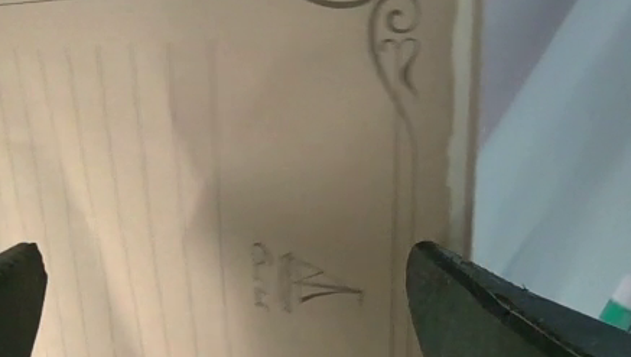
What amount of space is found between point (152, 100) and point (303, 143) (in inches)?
1.78

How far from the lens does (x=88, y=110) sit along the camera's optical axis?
176mm

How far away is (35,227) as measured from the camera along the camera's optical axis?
0.194 m

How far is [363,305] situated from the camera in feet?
0.556

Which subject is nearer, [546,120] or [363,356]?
[363,356]

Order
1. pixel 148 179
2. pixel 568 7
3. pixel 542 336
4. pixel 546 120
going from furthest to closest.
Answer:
pixel 568 7 > pixel 546 120 > pixel 148 179 > pixel 542 336

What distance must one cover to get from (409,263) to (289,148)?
4.1cm

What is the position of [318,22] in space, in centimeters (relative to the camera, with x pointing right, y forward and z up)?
(0.0, 14.7, 3.7)

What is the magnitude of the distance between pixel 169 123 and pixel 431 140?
2.75 inches

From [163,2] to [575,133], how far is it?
22.14 inches

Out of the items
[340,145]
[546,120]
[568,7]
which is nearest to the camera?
[340,145]

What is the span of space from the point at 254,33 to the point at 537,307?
0.089 meters

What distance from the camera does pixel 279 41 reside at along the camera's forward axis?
15.2 centimetres

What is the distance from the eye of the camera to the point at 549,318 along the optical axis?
10.1 cm

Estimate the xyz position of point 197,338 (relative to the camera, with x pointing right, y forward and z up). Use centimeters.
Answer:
(-3.6, 18.6, -4.9)

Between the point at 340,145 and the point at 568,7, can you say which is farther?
the point at 568,7

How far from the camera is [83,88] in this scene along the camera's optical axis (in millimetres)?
174

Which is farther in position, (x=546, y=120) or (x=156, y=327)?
(x=546, y=120)

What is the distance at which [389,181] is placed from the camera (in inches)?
6.16

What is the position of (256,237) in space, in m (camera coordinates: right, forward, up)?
(-0.017, 0.171, -0.016)

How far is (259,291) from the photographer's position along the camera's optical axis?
17.7cm

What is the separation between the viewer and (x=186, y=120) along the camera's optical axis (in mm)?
167
